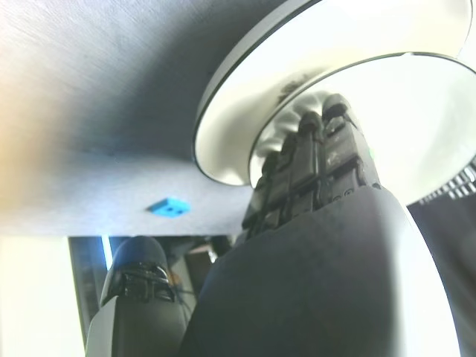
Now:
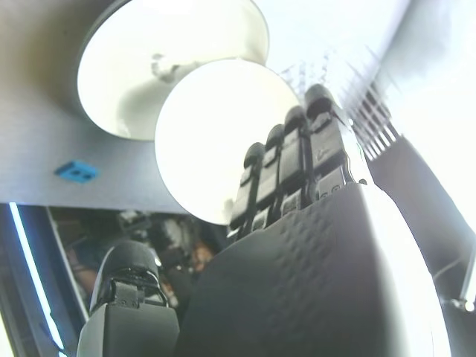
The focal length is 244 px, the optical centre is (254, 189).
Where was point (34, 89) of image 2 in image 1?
[140, 130]
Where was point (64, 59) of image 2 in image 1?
[181, 91]
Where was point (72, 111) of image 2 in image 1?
[178, 151]
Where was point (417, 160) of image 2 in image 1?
out of view
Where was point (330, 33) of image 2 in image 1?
out of view
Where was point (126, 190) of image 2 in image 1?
[211, 220]
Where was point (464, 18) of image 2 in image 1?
out of view
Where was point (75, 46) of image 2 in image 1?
[198, 74]
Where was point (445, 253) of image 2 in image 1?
out of view
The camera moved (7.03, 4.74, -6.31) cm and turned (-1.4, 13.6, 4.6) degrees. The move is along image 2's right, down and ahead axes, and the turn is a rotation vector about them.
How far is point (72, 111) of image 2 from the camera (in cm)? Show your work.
Match in image 1: (178, 151)
Lens distortion: small
Without the rotation = (178, 151) rotated by (1.4, -13.6, -4.6) degrees = (104, 150)
Disparity in y = 150 - 111 = 39 px
Pixels from centre = 150 - 189 = -39 px
Depth = (focal length * move down - pixels from centre * move ahead) / disparity = (244 * 4.74 - (-39) * (-6.31)) / 39 = (1156.56 - 246.09) / 39 = 910.47 / 39 = 23.3 cm
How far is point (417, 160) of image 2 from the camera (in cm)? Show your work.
Match in image 1: out of view, so can't triangulate
Estimated depth ~ 54.2 cm
